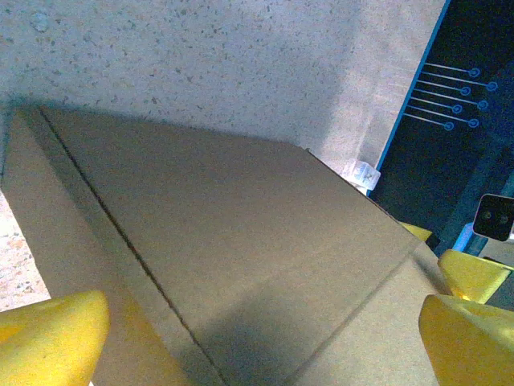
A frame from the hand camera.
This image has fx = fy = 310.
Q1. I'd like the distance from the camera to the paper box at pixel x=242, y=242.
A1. 14.5 centimeters

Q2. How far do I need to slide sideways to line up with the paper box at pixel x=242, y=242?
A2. left: 0.9 centimeters

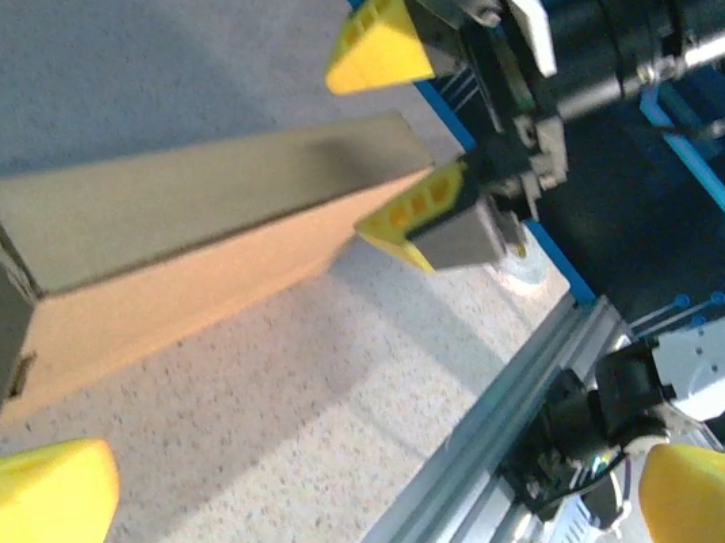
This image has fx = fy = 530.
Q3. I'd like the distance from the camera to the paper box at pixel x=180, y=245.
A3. 22.2 centimeters

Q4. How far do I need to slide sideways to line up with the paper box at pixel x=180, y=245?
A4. left: 8.3 centimeters

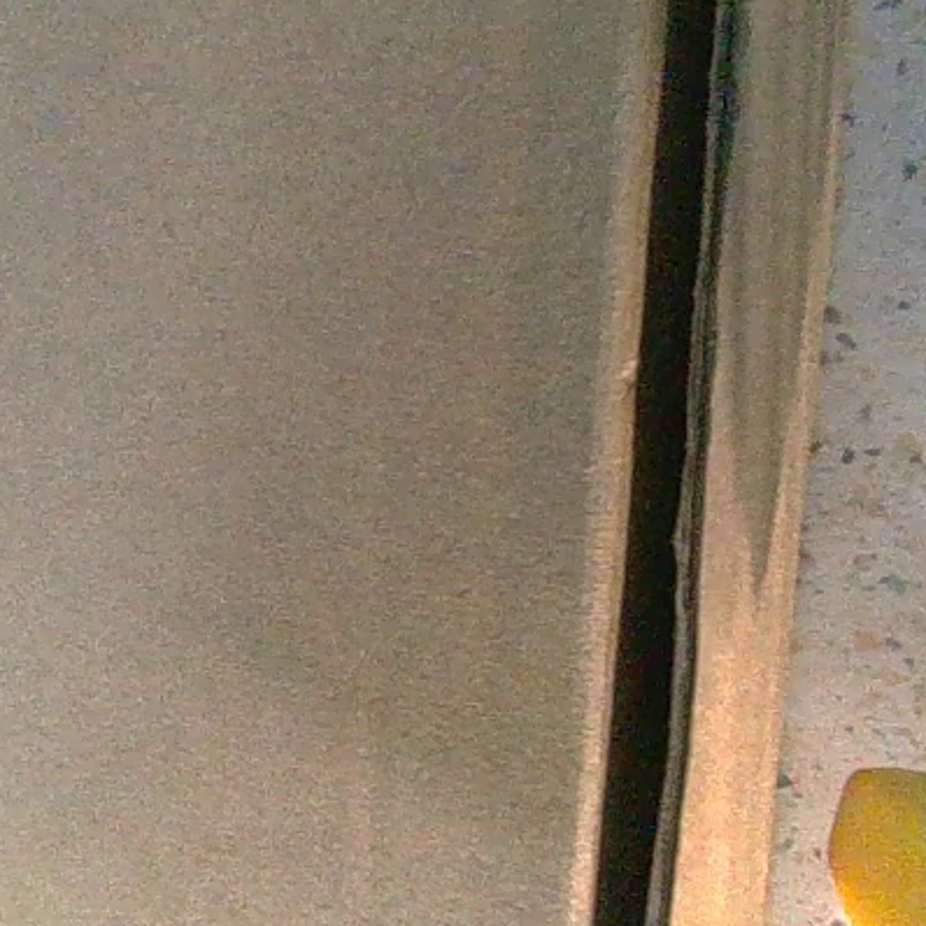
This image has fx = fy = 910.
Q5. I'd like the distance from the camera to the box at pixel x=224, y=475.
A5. 13.3 centimeters

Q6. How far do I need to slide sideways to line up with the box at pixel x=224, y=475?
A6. left: 2.2 centimeters

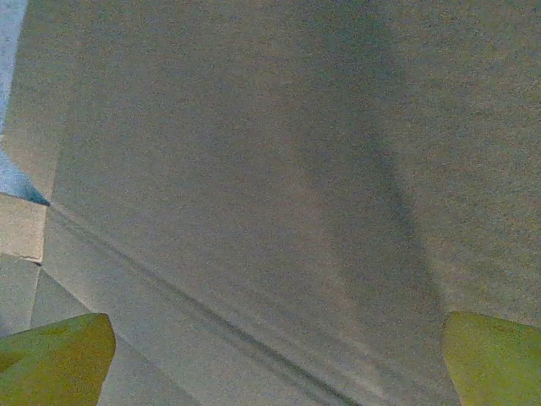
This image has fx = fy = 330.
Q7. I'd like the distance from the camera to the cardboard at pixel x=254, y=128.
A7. 14.6 centimeters

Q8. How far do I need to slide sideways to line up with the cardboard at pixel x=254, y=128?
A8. left: 0.9 centimeters

